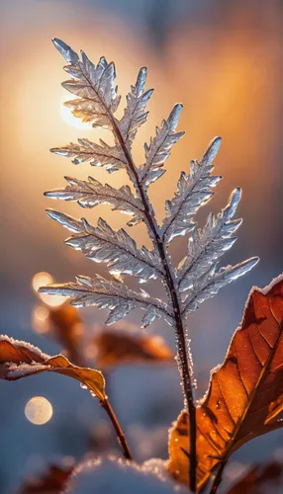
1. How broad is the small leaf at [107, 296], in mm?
12 mm
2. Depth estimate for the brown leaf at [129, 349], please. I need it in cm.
28.9 cm
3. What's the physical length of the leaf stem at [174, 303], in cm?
10.2 cm
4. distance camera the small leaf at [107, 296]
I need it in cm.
17.7 cm
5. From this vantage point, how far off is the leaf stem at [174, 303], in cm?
17.7 cm
